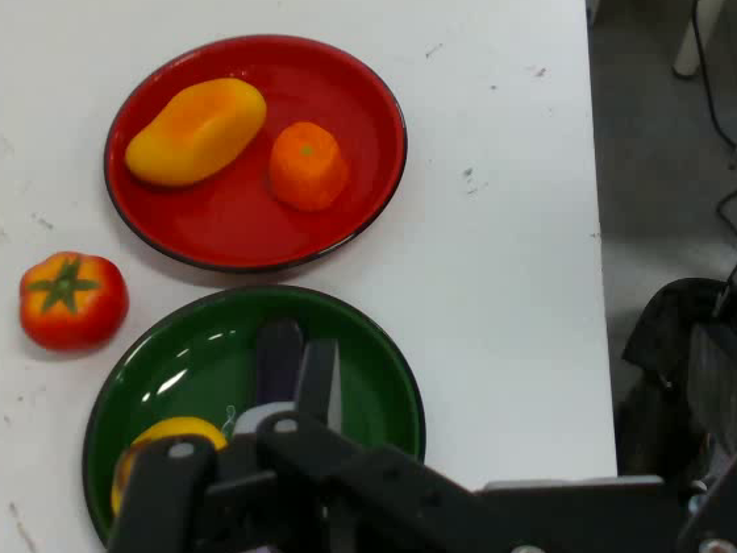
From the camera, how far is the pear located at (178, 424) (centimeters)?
51.5
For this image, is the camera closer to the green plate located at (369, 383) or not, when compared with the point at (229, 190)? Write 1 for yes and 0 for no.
1
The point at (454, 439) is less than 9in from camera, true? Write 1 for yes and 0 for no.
0
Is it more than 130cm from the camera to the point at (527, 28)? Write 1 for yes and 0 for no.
0
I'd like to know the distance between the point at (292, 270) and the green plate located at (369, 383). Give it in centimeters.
11.6
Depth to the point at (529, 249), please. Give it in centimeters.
61.6
